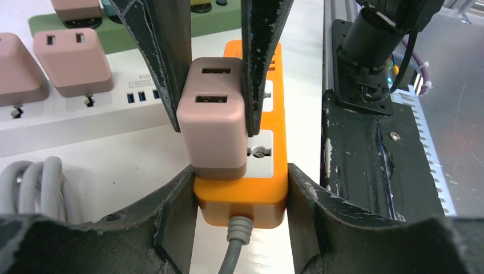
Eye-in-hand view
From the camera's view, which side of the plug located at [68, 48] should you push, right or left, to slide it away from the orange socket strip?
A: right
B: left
A
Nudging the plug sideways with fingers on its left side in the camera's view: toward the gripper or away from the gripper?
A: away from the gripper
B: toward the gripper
B
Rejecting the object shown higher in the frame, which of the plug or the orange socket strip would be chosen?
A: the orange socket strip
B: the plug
A
